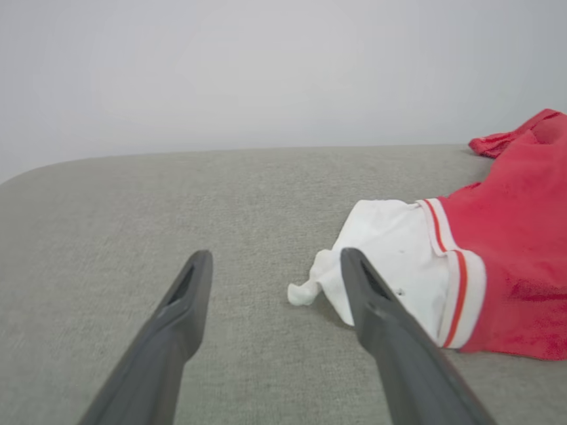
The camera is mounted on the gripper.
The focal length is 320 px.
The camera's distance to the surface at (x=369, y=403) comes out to 16.4 centimetres.
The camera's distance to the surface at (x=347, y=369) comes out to 17.6 centimetres.
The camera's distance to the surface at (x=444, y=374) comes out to 6.2 centimetres.
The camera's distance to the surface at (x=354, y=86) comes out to 50.7 centimetres.
